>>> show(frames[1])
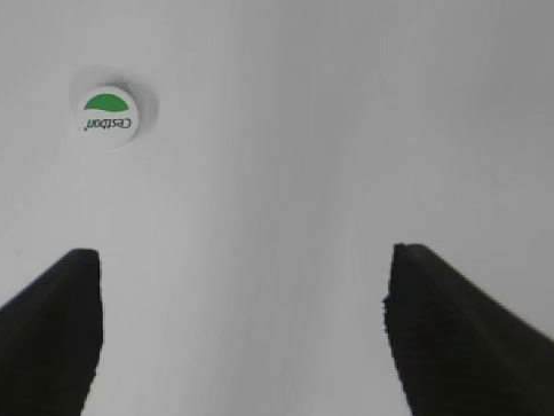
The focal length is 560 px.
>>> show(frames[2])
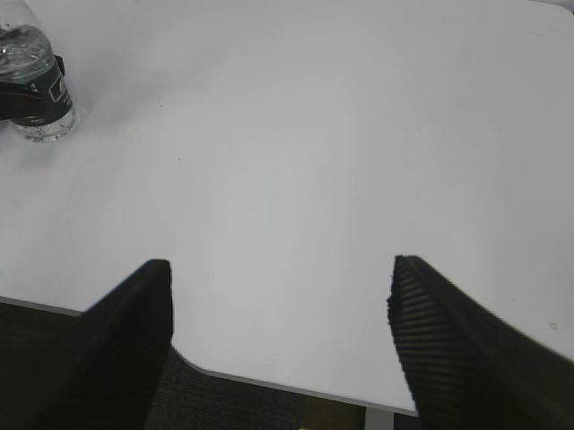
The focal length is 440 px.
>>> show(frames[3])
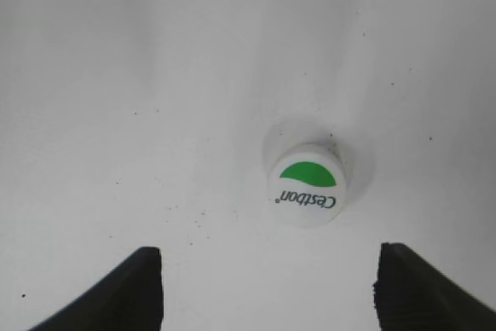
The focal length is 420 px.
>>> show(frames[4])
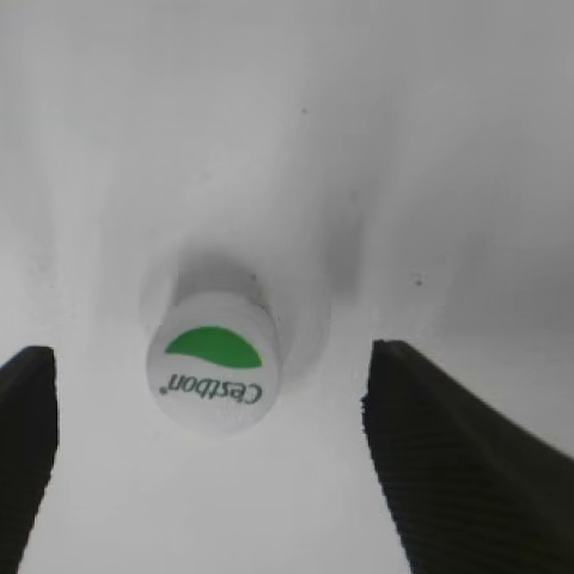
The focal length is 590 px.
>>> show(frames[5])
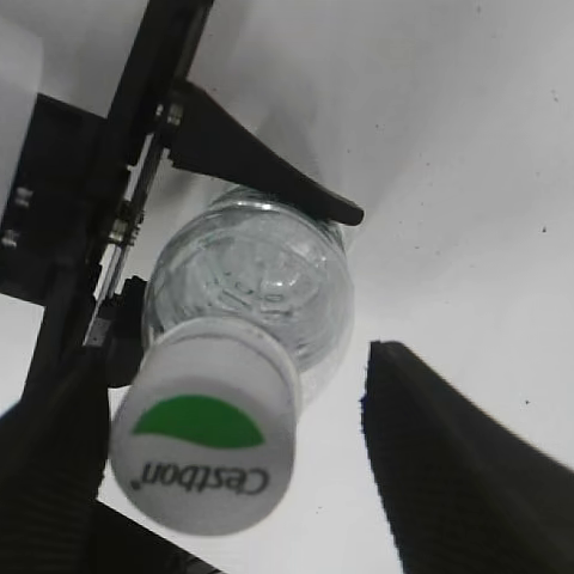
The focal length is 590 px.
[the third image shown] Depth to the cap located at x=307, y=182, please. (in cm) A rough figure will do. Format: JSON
{"value_cm": 16}
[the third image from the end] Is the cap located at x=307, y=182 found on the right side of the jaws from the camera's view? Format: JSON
{"value": true}
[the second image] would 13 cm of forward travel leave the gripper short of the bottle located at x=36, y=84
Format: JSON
{"value": true}
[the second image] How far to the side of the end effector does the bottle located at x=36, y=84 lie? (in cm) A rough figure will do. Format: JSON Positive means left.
{"left_cm": 21}
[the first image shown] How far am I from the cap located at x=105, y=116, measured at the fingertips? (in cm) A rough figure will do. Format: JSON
{"value_cm": 18}
